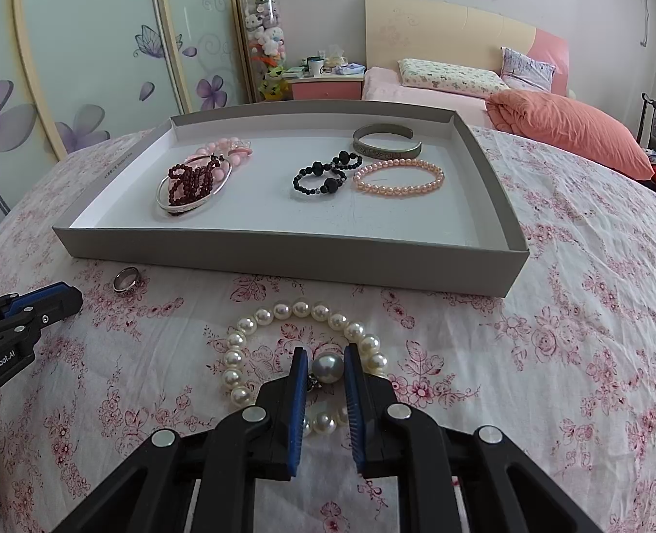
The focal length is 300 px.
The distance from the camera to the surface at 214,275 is 16 cm.
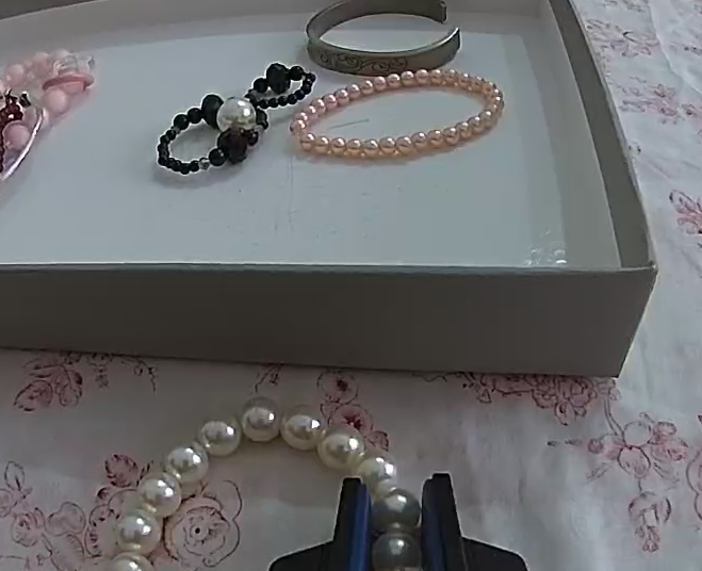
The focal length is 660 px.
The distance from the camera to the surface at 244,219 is 19 cm.
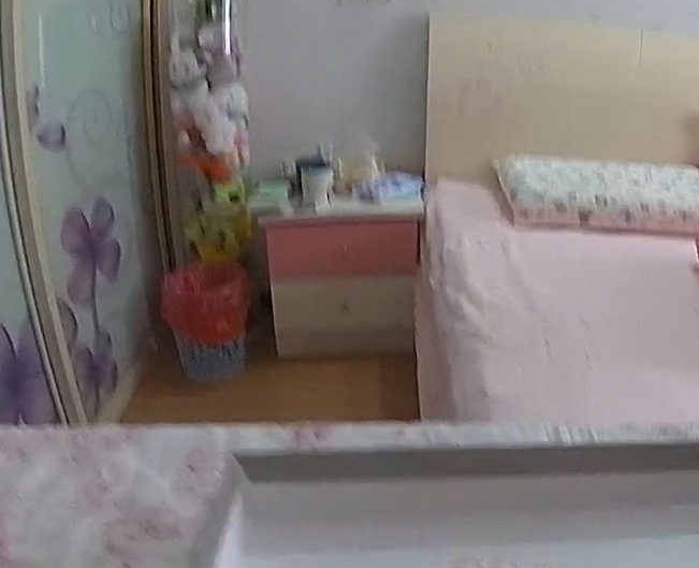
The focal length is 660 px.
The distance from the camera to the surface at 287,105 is 210 cm.
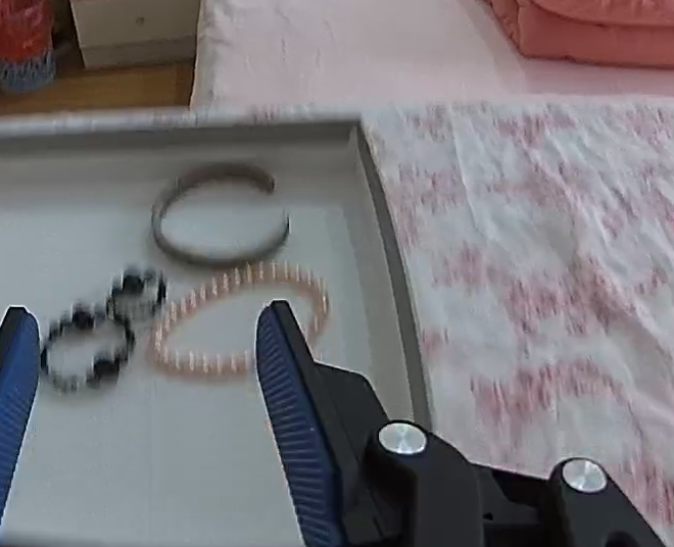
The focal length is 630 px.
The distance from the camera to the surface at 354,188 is 30 cm.
